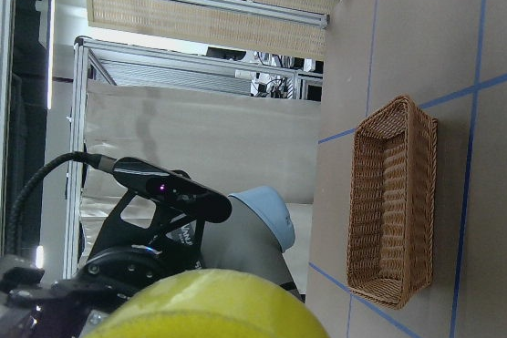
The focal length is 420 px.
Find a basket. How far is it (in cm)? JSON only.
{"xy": [394, 156], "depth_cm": 82.4}
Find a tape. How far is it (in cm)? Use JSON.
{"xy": [228, 320], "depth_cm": 13.5}
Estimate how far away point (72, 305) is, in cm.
27.7
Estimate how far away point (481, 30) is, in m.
0.60
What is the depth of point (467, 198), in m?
0.61
